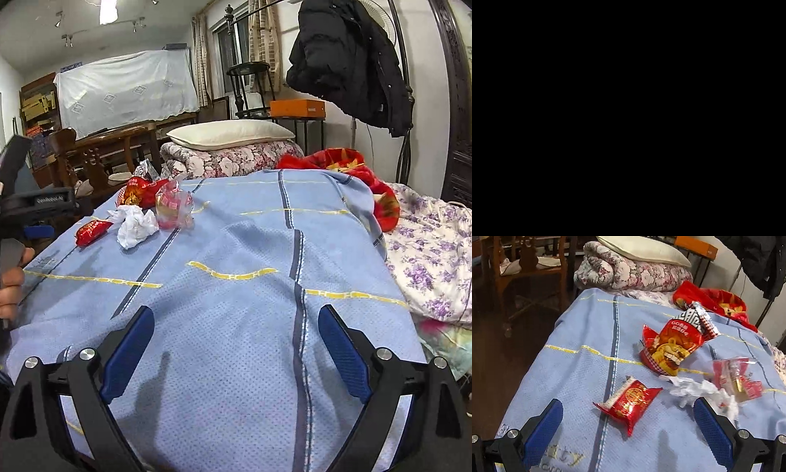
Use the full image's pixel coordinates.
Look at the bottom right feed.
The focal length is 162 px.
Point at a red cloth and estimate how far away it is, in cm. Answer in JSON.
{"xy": [719, 304], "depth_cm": 82.7}
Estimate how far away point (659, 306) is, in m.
0.345
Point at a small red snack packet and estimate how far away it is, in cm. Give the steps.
Pixel: (630, 403)
Edges: (612, 418), (644, 384)
Size in pixels = √((644 - 612)² + (418 - 384)²) = 47 px
True size ≈ 4.4 cm
Distance = focal length · true size / size in pixels = 162 · 4.4 / 47 = 15.2 cm
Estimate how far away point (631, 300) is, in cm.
33.3
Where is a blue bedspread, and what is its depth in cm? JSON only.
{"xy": [581, 370], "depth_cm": 18.1}
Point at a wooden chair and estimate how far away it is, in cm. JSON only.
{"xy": [529, 260], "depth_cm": 60.0}
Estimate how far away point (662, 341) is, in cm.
19.4
